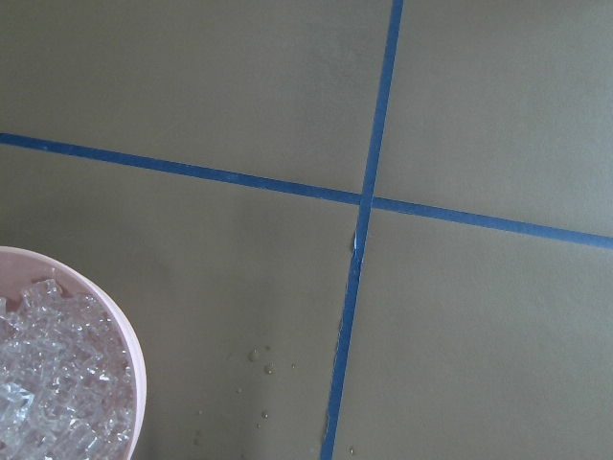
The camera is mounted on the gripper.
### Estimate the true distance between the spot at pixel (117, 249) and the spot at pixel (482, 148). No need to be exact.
34cm

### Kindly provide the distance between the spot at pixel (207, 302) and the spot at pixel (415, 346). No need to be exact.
18cm

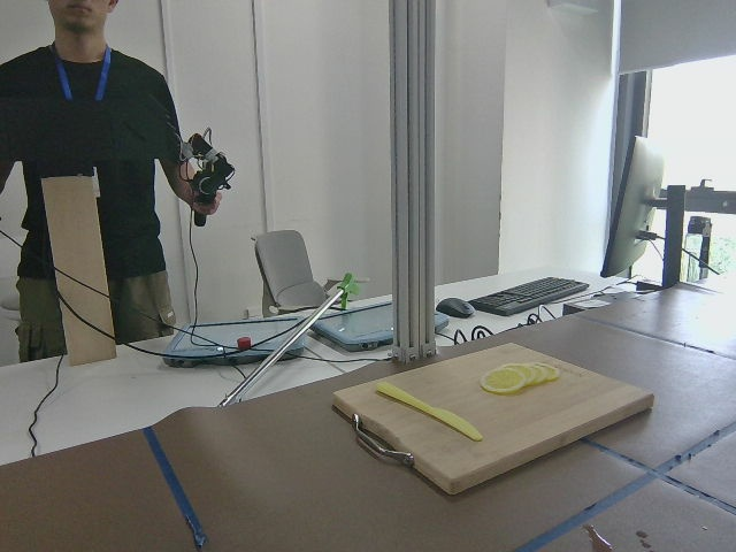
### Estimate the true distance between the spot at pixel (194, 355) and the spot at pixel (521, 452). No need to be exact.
75cm

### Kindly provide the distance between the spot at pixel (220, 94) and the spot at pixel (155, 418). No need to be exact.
192cm

